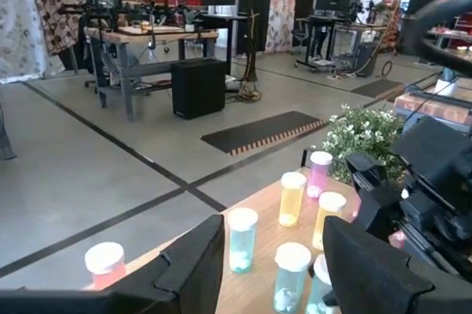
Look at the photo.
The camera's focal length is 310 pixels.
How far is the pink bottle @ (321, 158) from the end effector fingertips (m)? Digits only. 0.305
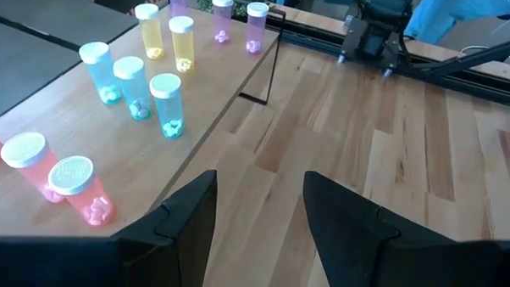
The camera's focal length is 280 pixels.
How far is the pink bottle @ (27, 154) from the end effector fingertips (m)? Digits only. 0.165
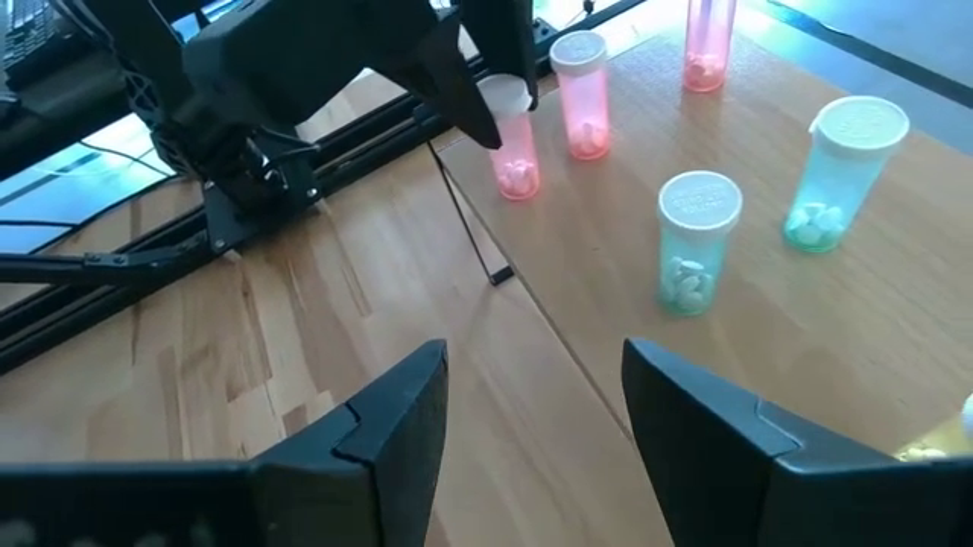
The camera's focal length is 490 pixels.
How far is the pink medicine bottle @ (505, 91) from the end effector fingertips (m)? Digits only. 0.159
